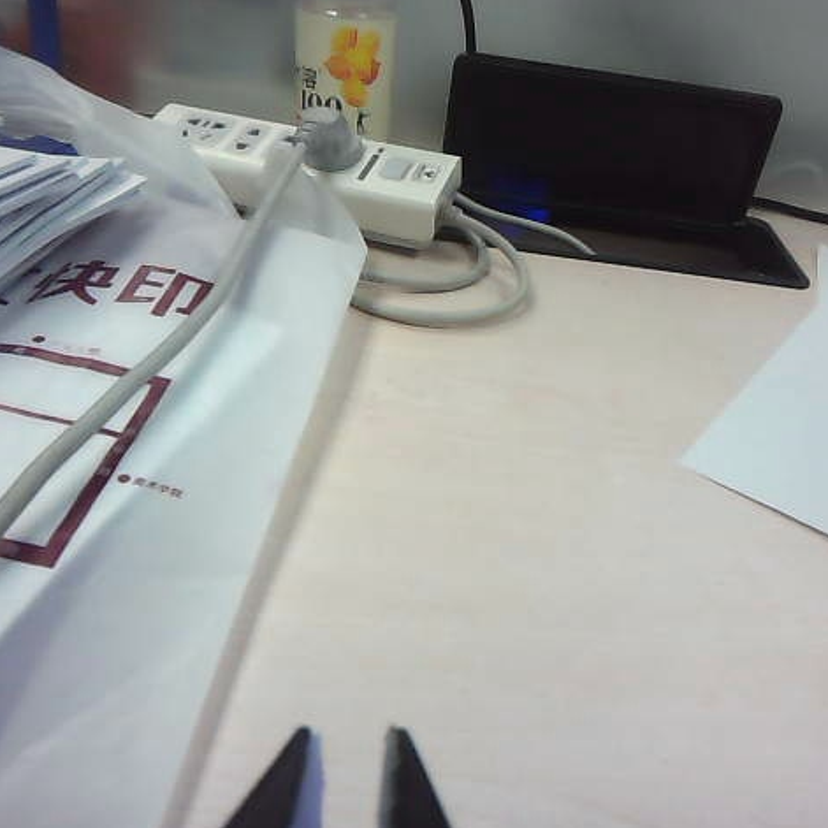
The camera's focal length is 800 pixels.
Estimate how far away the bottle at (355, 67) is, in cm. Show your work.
True span ≈ 6.1 cm
Opposite edges: (296, 67), (392, 67)
Span in pixels = 392 - 296 = 96 px
Depth = focal length · true span / span in pixels = 800 · 6.1 / 96 = 50.8 cm
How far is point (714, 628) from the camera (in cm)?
27.8
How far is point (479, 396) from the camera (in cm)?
37.5
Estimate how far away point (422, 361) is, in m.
0.39
